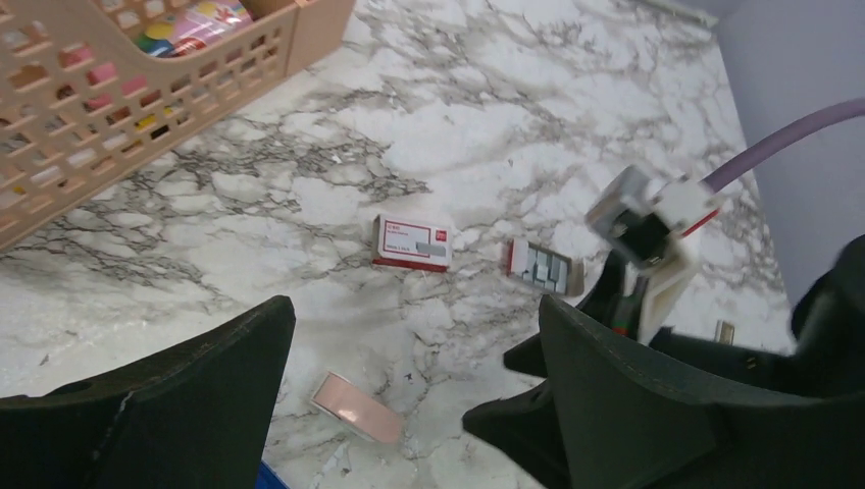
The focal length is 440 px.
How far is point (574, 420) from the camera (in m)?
0.11
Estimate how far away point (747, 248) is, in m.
0.62
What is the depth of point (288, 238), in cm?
34.9
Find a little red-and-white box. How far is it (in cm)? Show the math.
Position in the image: (412, 241)
Opposite edges: (373, 238), (451, 248)
Span in pixels = sqrt((451 - 373)^2 + (248 - 238)^2) = 79 px
True span ≈ 7.0 cm
Depth = focal length * true span / span in pixels = 440 * 7.0 / 79 = 39.0 cm
